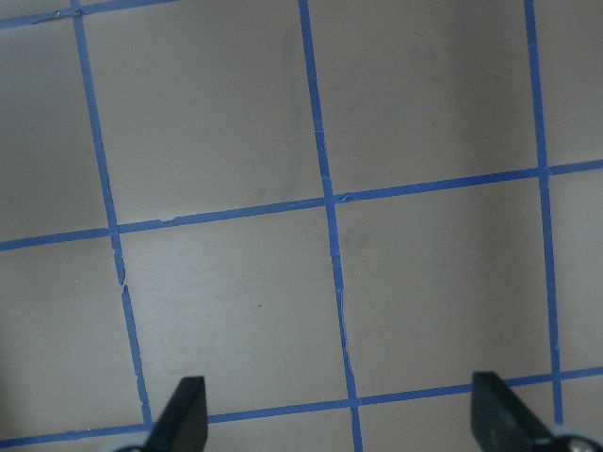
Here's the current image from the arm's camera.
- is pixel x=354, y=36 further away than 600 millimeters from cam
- no
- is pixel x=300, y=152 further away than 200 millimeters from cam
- yes
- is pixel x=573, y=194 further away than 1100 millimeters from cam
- no
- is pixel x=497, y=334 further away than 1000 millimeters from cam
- no
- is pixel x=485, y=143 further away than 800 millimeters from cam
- no
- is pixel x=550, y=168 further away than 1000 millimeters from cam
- no
